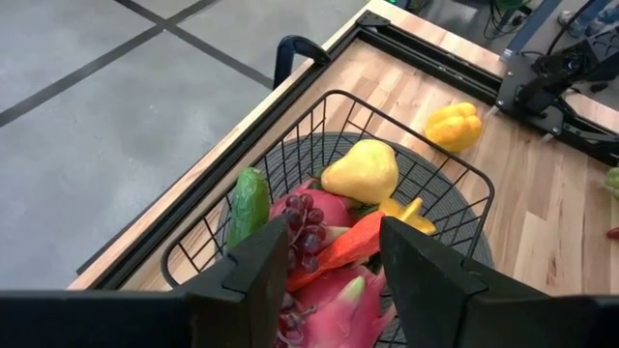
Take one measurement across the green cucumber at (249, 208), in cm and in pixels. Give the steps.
Real size ~ 3.6 cm
Opposite edges: (230, 207), (268, 210)
Size in the image = sqrt((268 - 230)**2 + (210 - 207)**2) = 38 px
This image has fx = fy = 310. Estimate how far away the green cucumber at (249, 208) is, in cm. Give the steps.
Distance = focal length * real size / size in the image = 310 * 3.6 / 38 = 29.4 cm
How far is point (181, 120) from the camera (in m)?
1.663
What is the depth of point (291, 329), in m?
0.260
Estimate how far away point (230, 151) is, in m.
0.458
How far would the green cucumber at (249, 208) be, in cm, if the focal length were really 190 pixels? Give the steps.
Distance = focal length * real size / size in the image = 190 * 3.6 / 38 = 18.0 cm
